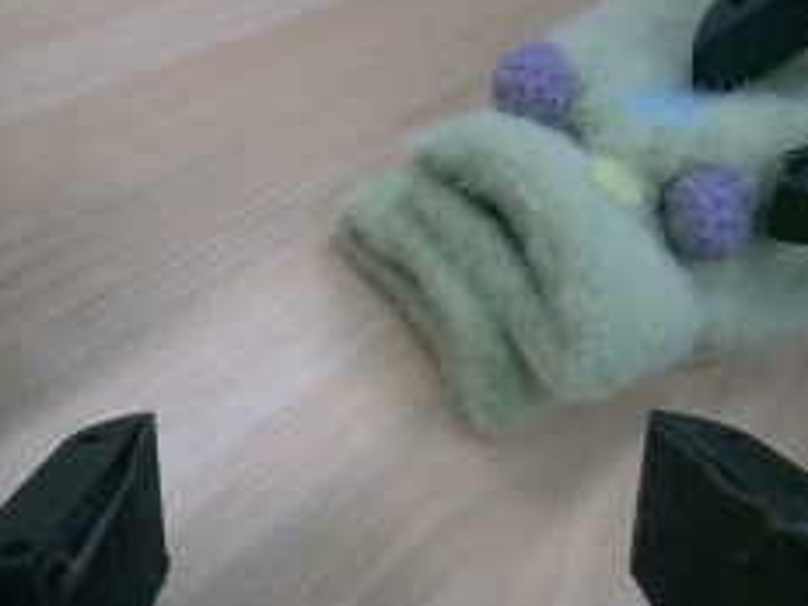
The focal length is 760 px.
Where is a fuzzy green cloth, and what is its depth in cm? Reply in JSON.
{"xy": [571, 257], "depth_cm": 12.8}
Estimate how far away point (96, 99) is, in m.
0.16
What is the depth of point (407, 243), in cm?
14.8
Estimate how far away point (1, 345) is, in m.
0.13
